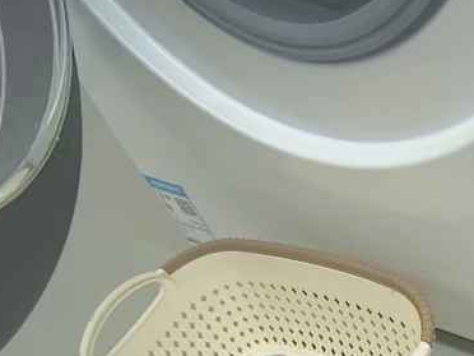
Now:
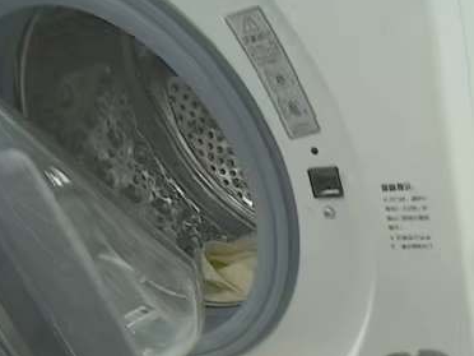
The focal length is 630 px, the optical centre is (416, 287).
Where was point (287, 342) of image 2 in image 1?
[450, 35]
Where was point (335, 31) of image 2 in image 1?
out of view
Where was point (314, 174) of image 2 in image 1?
out of view
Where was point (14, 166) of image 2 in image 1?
out of view
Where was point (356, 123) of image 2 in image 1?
out of view
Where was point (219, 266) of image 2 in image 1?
out of view
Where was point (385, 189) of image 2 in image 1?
out of view
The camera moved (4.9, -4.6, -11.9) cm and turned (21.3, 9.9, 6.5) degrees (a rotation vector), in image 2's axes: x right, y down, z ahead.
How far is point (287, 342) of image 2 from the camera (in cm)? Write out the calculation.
In image 1: (450, 35)
Lens distortion: small
Without the rotation = (450, 35) rotated by (-21.3, -9.9, -6.5) degrees = (327, 285)
Parallax in y = 285 − 342 = -57 px
Pixels from centre = 285 − 287 = -2 px
Depth = (focal length × move down − pixels from centre × move ahead) / parallax = (630 × (-4.6) − (-2) × (-11.9)) / (-57) = (-2898 − 23.8) / (-57) = -2921.8 / (-57) = 51.3 cm
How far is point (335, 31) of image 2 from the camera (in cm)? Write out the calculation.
In image 1: out of view, so can't triangulate
Depth ≈ 34.2 cm
